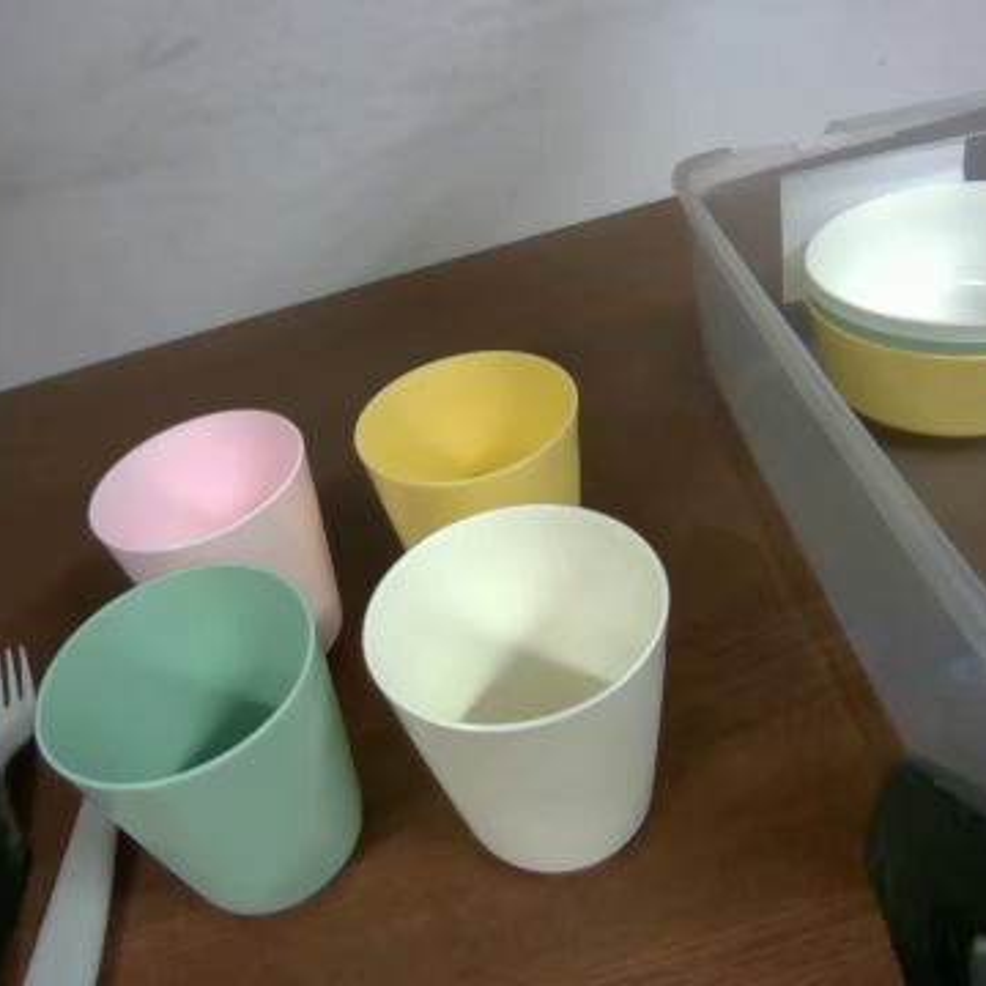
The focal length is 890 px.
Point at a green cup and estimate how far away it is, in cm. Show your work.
Location: (193, 738)
Opposite edges: (101, 612), (355, 842)
Size in the image = √((355 - 101)² + (842 - 612)²) = 343 px
Real size ≈ 10.1 cm
Depth = focal length · real size / size in the image = 890 · 10.1 / 343 = 26.2 cm
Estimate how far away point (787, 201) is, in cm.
39.5
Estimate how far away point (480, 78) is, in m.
0.55
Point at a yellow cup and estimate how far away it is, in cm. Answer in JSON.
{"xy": [466, 434], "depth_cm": 33.7}
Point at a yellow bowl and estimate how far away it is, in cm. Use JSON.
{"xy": [949, 395], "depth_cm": 32.3}
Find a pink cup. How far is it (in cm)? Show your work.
Location: (206, 502)
Opposite edges: (114, 466), (324, 538)
Size in the image = √((324 - 114)² + (538 - 466)²) = 222 px
Real size ≈ 8.0 cm
Depth = focal length · real size / size in the image = 890 · 8.0 / 222 = 32.1 cm
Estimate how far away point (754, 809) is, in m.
0.26
